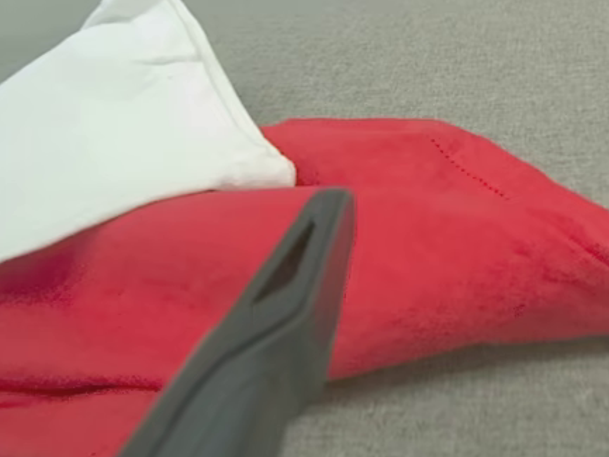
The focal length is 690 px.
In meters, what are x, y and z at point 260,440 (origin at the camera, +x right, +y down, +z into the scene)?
(-0.004, 0.022, 0.078)

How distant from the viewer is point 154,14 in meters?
0.265

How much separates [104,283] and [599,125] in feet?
0.497

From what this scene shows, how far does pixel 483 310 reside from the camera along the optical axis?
14.7cm

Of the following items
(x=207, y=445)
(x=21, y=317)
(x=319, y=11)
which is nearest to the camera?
(x=207, y=445)

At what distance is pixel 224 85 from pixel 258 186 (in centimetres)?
5.6

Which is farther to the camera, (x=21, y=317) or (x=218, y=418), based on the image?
(x=21, y=317)

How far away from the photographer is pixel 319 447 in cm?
16.4

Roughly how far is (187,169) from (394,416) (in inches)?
3.94

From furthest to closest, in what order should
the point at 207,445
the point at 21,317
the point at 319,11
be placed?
the point at 319,11, the point at 21,317, the point at 207,445

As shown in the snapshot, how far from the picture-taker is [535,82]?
0.242 metres

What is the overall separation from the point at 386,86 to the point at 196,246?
0.121 metres

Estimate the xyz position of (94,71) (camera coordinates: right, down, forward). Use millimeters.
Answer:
(-71, -56, 266)

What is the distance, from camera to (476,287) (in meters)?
0.147

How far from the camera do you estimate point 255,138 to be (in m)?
0.233

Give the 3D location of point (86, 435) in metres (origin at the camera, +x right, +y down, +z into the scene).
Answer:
(-0.045, 0.044, 0.170)

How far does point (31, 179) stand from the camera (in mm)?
230

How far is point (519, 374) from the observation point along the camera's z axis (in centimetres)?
15.7

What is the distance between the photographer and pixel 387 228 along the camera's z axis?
0.532ft

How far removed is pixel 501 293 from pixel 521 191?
0.173 feet
